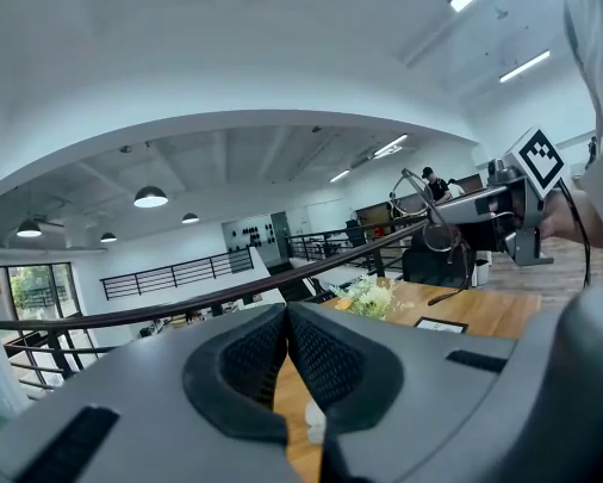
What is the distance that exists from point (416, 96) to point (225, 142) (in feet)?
12.97

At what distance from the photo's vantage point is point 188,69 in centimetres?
86.5

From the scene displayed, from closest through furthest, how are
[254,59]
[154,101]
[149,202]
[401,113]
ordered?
1. [154,101]
2. [254,59]
3. [401,113]
4. [149,202]

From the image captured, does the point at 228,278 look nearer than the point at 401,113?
No

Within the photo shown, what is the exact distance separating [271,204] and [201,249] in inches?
126.63

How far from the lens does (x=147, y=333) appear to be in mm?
6648

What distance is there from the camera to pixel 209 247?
6345 millimetres

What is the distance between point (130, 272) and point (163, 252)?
1.57m

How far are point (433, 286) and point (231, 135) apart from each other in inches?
169.61

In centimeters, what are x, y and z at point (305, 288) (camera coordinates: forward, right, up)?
(649.6, 16.2, -168.1)

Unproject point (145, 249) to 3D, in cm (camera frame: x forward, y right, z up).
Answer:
(528.0, -567.9, -47.0)

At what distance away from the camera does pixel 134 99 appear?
2.351ft

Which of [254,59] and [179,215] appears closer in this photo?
[254,59]

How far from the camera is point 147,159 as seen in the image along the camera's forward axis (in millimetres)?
2865

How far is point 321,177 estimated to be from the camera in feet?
24.35

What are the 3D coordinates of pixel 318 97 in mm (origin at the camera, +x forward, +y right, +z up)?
(1308, 184, 1272)

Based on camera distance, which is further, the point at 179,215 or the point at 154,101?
the point at 179,215

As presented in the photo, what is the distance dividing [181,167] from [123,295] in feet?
18.08

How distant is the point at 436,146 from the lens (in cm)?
451.1

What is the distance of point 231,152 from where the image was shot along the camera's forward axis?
4.13 meters

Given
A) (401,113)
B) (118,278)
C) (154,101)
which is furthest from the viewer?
(118,278)

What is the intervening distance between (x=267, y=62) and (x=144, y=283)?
7.66 m

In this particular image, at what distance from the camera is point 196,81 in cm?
89.7
